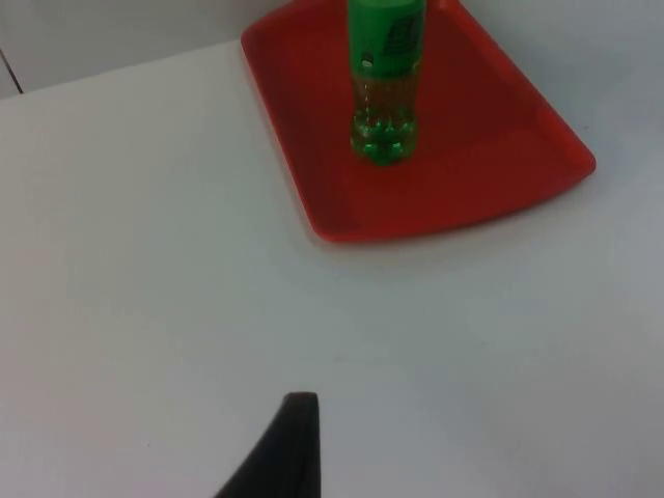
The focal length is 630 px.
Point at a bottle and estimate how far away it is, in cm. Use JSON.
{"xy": [387, 93], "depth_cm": 53.0}
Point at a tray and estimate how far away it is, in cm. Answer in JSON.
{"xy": [489, 135], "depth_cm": 60.5}
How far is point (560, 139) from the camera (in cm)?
59.0
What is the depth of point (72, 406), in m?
0.448
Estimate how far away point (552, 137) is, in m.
0.596
